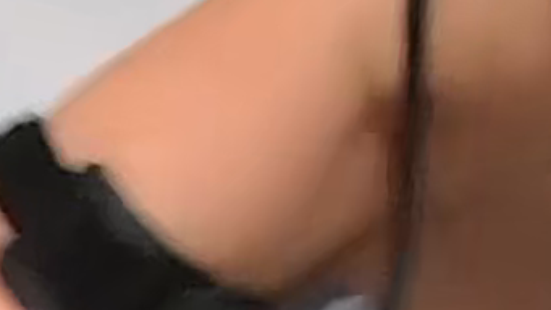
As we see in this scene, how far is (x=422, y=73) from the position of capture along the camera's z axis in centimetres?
25.9

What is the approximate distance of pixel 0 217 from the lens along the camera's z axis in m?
0.256

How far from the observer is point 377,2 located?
0.269 metres

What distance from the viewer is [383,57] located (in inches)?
10.41

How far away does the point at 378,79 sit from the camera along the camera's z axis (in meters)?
0.265
